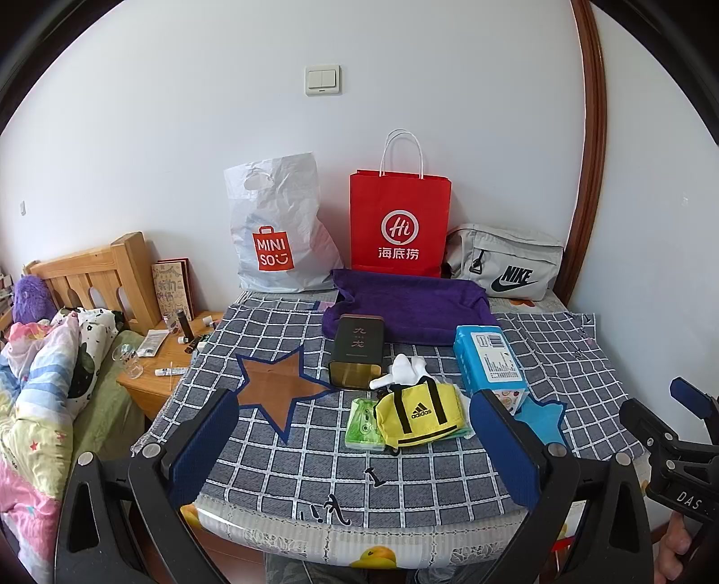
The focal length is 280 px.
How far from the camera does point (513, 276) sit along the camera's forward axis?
62.1cm

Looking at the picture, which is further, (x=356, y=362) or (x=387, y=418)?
(x=356, y=362)

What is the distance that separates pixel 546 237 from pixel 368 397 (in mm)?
693

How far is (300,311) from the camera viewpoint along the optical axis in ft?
1.95

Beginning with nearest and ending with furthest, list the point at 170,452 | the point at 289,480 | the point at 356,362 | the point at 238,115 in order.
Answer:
1. the point at 170,452
2. the point at 289,480
3. the point at 356,362
4. the point at 238,115

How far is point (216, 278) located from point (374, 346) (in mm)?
665

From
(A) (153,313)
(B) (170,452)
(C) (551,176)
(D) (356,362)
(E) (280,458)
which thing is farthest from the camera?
(A) (153,313)

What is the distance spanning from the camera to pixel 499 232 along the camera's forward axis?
603mm

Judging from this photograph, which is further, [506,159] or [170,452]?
[506,159]

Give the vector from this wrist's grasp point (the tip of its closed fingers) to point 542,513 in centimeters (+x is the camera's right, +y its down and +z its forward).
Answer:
(4.5, 1.3, -9.0)

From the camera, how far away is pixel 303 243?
55.0 cm

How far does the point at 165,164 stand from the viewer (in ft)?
2.01

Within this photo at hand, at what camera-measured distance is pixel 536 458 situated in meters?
0.06

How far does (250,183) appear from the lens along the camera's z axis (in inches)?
19.01

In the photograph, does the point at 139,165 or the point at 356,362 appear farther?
the point at 139,165

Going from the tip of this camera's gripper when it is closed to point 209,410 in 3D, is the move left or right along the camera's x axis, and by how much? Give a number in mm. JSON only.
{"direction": "left", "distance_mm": 51}

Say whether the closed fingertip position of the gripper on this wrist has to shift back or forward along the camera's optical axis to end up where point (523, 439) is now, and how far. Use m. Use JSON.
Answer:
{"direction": "back", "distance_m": 0.062}

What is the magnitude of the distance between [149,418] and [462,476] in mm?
951

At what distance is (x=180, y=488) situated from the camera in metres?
0.06

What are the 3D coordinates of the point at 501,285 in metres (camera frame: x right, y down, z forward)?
(0.374, -0.070, 0.636)

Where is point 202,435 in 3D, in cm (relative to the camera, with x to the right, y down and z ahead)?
(-5.0, 4.0, 7.4)

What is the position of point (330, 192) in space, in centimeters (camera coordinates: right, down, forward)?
(-6.6, -31.7, 67.7)

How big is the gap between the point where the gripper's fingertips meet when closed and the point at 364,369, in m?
0.27

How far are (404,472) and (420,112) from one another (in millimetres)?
752

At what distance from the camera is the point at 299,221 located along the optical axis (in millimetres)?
528

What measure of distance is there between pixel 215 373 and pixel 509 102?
37.28 inches

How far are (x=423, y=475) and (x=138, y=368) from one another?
82.0 centimetres
